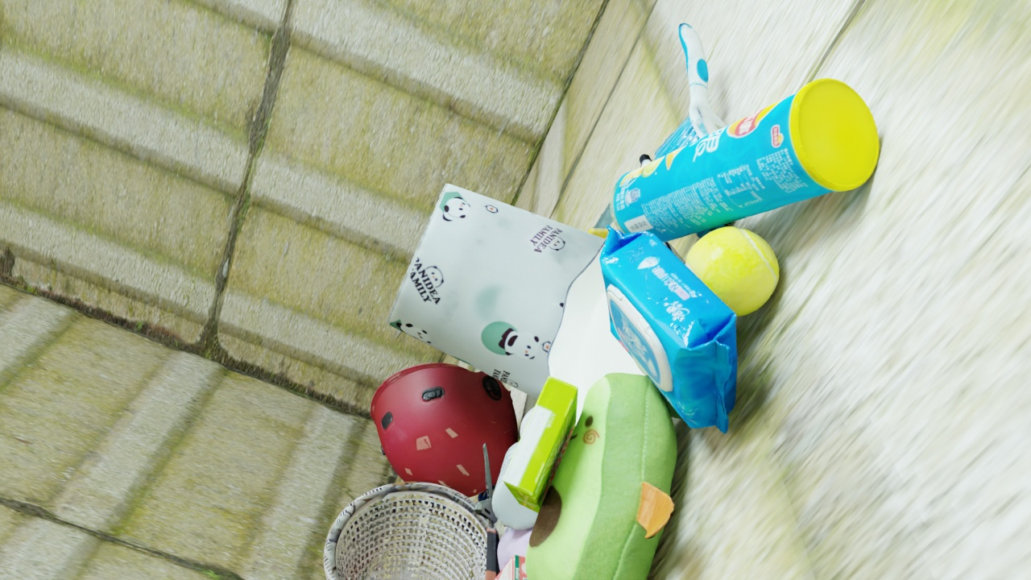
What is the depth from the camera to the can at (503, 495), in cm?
85.1
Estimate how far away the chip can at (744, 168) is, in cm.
54.7
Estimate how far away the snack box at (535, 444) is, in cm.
59.6
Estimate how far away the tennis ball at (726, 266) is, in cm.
53.4
